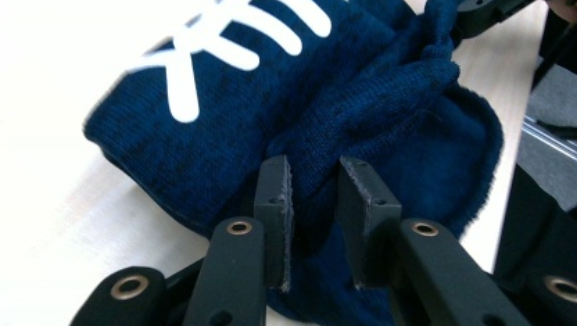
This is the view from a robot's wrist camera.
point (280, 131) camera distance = 4.8 in.
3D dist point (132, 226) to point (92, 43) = 4.9 in.
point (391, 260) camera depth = 2.8 in.
